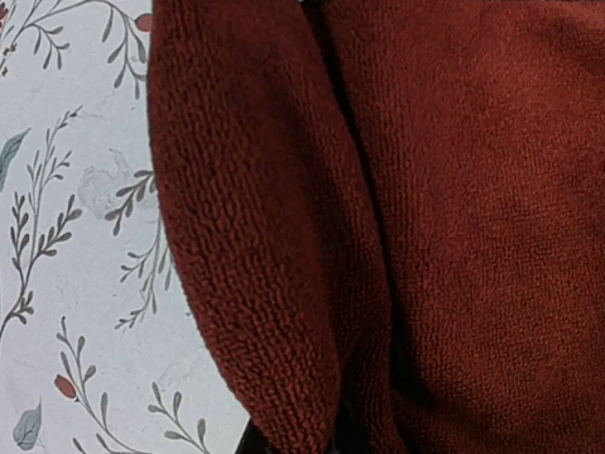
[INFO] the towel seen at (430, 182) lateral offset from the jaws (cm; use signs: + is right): 3.0
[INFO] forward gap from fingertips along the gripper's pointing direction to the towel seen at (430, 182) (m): 0.027
